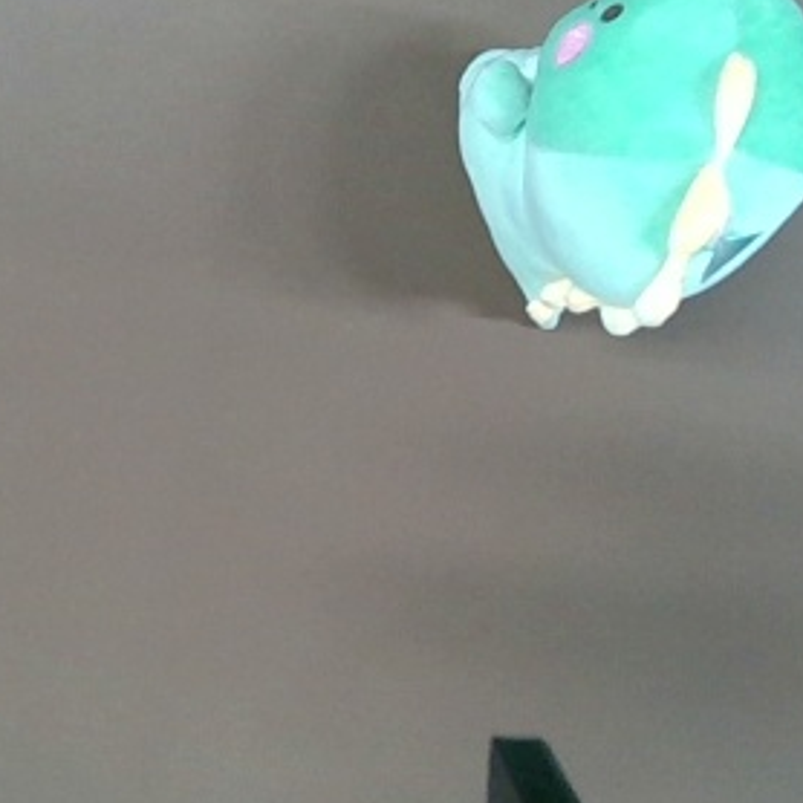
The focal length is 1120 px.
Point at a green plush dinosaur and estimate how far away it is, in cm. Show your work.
Pixel: (651, 140)
Endpoints: (583, 4), (725, 279)
Span in pixels = √((725 − 583)² + (279 − 4)²) = 309 px
Real span ≈ 11.0 cm
Distance from the camera = focal length × real span / span in pixels = 1120 × 11.0 / 309 = 39.9 cm
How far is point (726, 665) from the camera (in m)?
0.59
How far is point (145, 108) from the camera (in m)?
0.55
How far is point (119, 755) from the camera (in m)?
0.62
